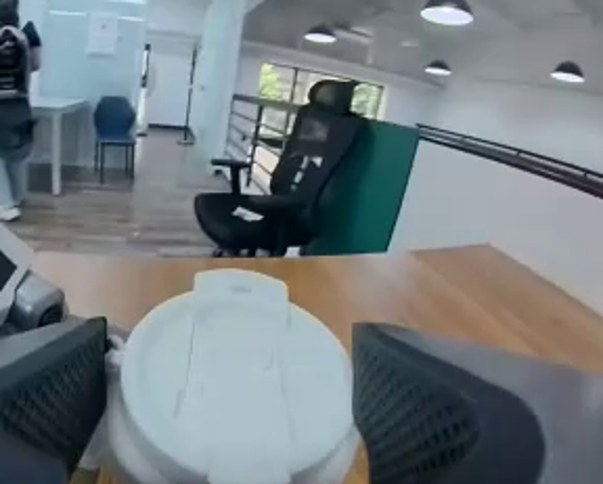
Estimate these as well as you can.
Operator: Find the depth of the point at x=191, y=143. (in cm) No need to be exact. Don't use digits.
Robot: Four hundred eighty-three centimetres.
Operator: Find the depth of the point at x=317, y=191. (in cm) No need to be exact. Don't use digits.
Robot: One hundred fifty centimetres.
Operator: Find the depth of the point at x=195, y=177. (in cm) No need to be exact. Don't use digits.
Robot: Three hundred forty-six centimetres.
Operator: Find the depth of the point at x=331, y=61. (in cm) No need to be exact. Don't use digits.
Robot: Four hundred eighty-six centimetres.
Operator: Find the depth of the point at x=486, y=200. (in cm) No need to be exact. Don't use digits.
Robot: Eighty-nine centimetres.
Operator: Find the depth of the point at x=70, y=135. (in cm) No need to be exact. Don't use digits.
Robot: Two hundred seventy-two centimetres.
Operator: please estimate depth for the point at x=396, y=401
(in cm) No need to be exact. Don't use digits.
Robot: Eight centimetres.
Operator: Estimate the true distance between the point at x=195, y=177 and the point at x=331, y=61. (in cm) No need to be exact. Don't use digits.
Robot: Three hundred twenty-two centimetres.
